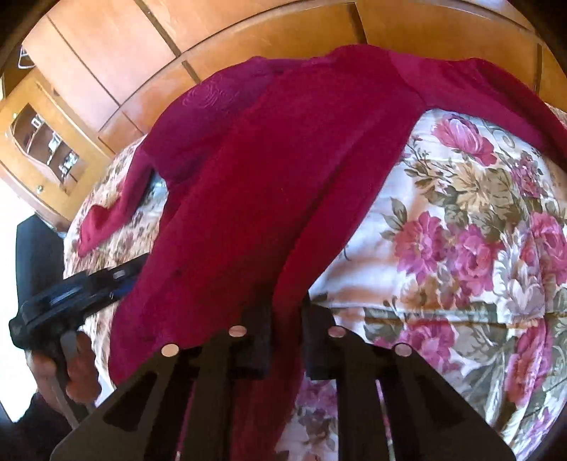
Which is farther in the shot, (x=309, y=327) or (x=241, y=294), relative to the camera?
(x=241, y=294)

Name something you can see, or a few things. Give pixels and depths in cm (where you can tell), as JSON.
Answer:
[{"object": "glass-fronted wooden cabinet", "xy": [46, 142]}, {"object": "bedspread", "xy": [460, 248], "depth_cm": 9.0}]

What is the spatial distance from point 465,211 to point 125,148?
726 millimetres

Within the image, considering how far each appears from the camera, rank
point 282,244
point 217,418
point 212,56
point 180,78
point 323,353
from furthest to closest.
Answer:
point 180,78, point 212,56, point 282,244, point 323,353, point 217,418

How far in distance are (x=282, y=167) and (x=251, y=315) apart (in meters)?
0.084

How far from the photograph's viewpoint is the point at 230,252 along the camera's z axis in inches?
4.77

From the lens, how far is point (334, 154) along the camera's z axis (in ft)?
0.392

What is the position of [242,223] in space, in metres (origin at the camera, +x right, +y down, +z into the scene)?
(-0.023, -0.008, 0.123)

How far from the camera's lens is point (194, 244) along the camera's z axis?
128mm

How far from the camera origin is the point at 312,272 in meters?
0.102

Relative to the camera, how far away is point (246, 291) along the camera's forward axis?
11.5cm

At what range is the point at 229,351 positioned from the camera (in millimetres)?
63

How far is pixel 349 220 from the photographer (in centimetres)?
11.0

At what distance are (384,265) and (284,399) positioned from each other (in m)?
0.084

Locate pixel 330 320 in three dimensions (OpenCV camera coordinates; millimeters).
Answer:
(19, 33, 81)

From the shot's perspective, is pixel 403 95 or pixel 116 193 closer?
pixel 403 95

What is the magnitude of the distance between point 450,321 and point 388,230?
0.202ft

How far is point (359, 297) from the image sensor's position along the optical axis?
0.103m
